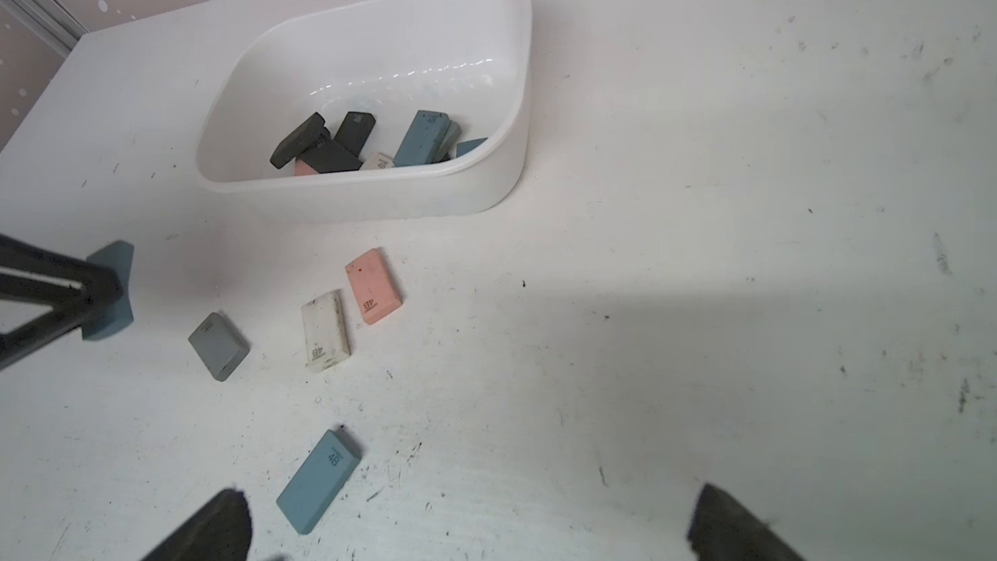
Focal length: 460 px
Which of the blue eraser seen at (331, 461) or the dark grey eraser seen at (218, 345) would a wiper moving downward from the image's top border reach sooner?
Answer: the dark grey eraser
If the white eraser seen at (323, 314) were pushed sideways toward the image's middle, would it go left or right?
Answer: right
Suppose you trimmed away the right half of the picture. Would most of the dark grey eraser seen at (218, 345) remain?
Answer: yes
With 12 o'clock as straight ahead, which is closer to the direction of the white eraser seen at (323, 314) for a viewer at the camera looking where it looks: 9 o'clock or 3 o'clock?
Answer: 9 o'clock
